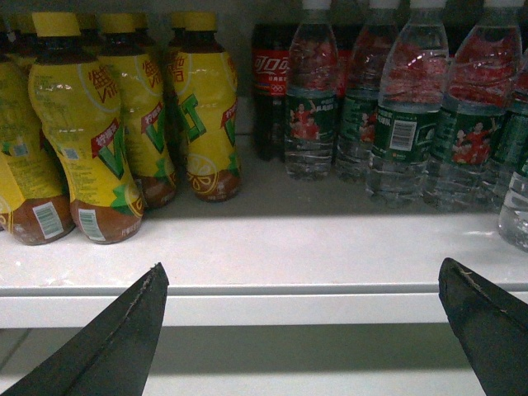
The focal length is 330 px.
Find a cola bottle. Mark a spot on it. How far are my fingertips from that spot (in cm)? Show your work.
Where the fingertips would meet: pixel (299, 281), depth ≈ 10.0 cm
Cola bottle: pixel (268, 82), depth ≈ 45.0 cm
Forward = object depth - fingertip depth = 45.0 - 10.0 = 35.0 cm
Right of the fingertips ≈ -1.2 cm
Down from the fingertips ≈ -19.2 cm
Total distance = sqrt(forward^2 + right^2 + down^2) = sqrt(35.0^2 + (-1.2)^2 + (-19.2)^2) = 39.9 cm
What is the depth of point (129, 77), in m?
0.309
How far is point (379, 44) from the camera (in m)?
0.366
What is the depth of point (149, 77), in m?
0.323
